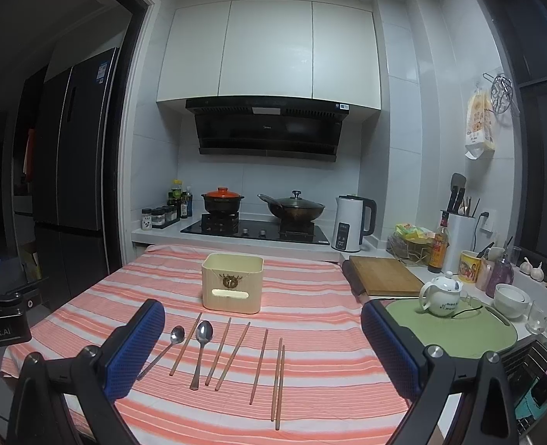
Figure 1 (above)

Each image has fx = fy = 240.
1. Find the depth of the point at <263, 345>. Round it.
48 centimeters
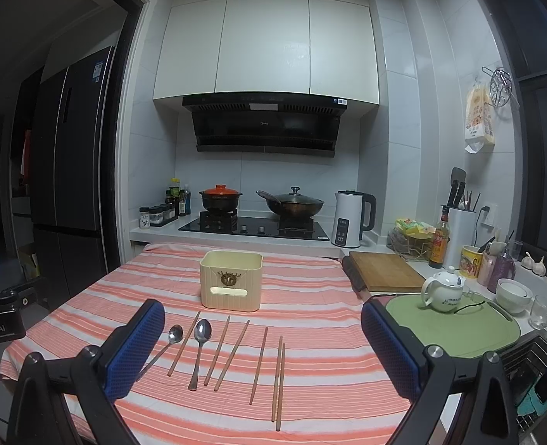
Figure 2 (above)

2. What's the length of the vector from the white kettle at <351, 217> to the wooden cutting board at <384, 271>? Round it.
34 centimeters
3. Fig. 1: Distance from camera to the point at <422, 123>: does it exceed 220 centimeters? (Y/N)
N
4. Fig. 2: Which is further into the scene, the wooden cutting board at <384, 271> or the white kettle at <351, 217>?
the white kettle
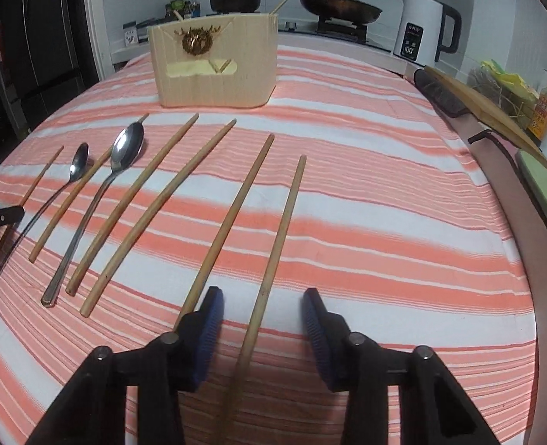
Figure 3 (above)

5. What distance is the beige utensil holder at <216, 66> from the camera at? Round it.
23 centimeters
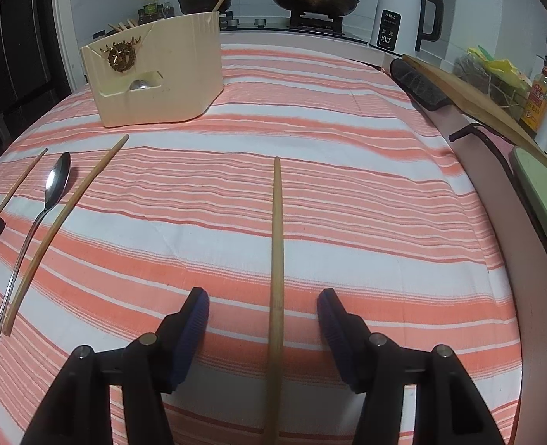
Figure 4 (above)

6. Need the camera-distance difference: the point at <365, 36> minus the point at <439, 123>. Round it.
51 centimeters
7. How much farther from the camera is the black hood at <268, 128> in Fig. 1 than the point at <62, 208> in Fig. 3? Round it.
118 centimeters
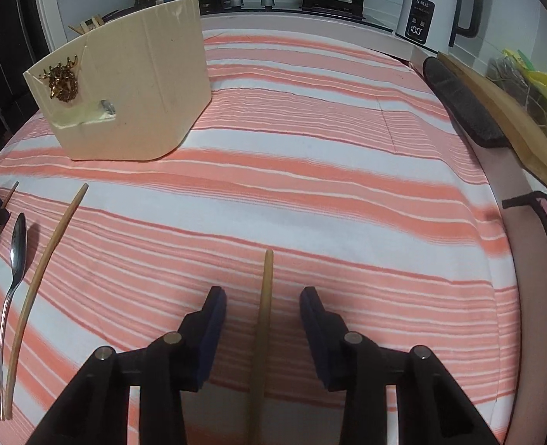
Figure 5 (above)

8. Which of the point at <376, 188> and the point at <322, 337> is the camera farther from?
the point at <376, 188>
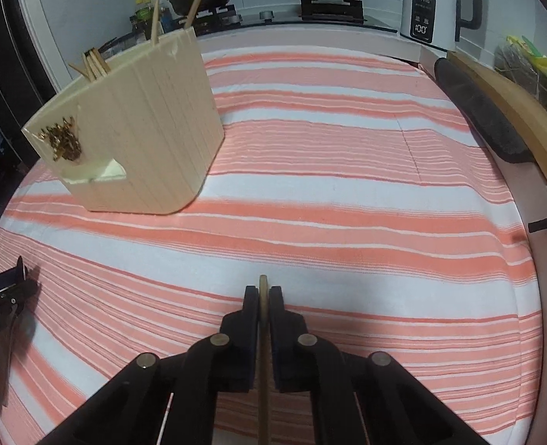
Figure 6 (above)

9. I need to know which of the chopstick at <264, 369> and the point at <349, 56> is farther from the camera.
the point at <349, 56>
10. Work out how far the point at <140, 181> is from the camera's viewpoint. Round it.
15 centimeters
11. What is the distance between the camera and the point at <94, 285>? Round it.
15 centimeters
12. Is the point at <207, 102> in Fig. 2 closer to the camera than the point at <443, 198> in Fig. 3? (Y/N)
N
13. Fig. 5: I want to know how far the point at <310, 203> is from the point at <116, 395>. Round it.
14 centimeters
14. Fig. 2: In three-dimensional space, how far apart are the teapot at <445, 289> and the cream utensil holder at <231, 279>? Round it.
53 centimeters
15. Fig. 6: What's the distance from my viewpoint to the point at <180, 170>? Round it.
17 centimeters
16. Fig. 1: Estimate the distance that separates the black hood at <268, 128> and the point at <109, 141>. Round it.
89 centimeters
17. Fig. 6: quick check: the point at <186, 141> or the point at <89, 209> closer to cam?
the point at <186, 141>
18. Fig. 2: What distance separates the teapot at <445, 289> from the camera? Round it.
44 centimeters
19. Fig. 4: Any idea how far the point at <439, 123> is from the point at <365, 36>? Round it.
88 centimeters
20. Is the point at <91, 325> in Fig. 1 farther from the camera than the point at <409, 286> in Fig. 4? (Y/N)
Y
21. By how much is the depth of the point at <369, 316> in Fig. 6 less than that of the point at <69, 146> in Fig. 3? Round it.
11 centimeters
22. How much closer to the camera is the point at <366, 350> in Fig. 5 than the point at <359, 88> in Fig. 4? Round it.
27 centimeters
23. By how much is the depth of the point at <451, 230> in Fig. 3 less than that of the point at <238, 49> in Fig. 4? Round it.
32 centimeters
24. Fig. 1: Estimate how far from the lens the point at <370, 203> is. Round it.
98 centimeters
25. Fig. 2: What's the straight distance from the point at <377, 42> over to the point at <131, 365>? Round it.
152 centimeters
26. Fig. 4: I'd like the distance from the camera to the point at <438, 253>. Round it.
14 centimeters
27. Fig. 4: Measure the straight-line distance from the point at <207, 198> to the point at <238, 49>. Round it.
52 centimeters
